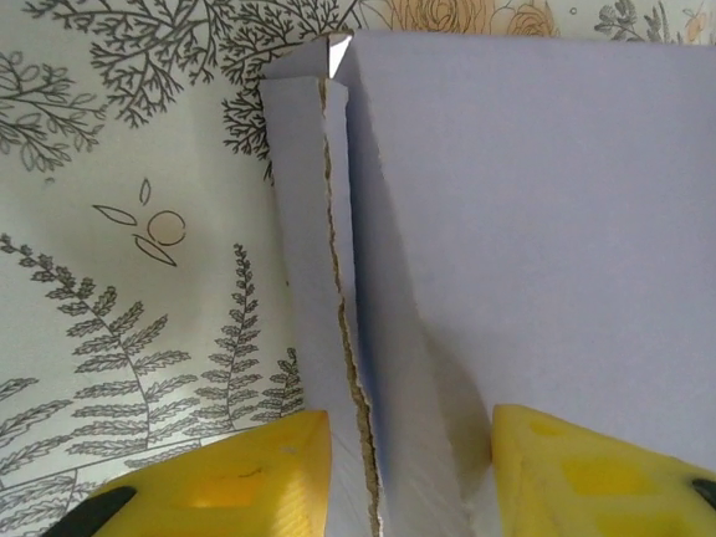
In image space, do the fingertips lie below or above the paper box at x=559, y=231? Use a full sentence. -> The fingertips appear below the paper box at x=559, y=231 in the picture.
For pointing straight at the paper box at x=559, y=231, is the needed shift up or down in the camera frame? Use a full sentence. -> Per the wrist feed, pointing the jaws at the paper box at x=559, y=231 needs a move up.
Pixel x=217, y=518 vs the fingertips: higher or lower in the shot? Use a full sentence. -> Pixel x=217, y=518 is lower in the shot.
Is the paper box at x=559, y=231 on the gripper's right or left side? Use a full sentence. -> Horizontally, the paper box at x=559, y=231 is offset from the gripper to the right.
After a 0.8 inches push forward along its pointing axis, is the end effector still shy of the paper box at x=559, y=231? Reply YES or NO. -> YES
